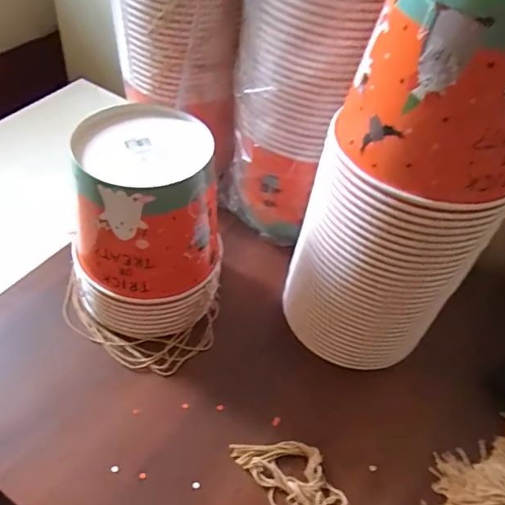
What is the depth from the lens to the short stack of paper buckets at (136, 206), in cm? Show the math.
Edge pixels: (143, 104), (149, 339)
Actual size across the view ≈ 24.7 cm
Size in the image = sqrt((149 - 143)^2 + (339 - 104)^2) = 235 px
Focal length ≈ 490 px
Depth = focal length * actual size / size in the image = 490 * 24.7 / 235 = 51.5 cm
